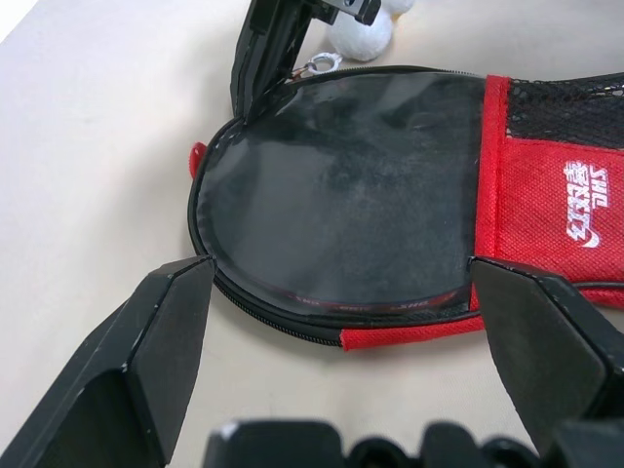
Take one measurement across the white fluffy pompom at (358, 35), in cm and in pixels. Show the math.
True size ≈ 4.3 cm
Edge pixels: (330, 39), (392, 32)
Size in the image = sqrt((392 - 330)^2 + (39 - 32)^2) = 62 px
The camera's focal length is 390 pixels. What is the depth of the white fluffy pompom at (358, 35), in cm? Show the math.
Depth = focal length * true size / size in the image = 390 * 4.3 / 62 = 27.0 cm
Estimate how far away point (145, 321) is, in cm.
6.5
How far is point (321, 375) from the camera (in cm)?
16.0
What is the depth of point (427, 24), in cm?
27.9
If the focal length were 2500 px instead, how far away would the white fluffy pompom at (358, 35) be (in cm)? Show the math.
Depth = focal length * true size / size in the image = 2500 * 4.3 / 62 = 173.4 cm
